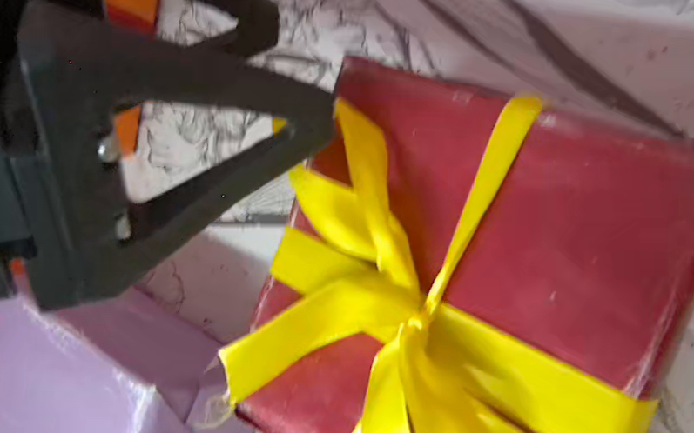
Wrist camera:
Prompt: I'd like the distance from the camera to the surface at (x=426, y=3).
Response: Estimated at 29.7 cm.

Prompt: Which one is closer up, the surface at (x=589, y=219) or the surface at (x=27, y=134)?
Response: Going with the surface at (x=27, y=134).

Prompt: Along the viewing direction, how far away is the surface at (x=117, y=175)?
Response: Its depth is about 14.0 cm.

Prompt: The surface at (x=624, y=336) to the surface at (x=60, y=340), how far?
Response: Best guess: 24.3 cm.

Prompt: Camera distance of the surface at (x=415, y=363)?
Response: It's 17.3 cm away.

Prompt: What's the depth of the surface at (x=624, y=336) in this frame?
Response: Looks like 15.6 cm.

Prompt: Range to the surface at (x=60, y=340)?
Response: The depth is 27.8 cm.

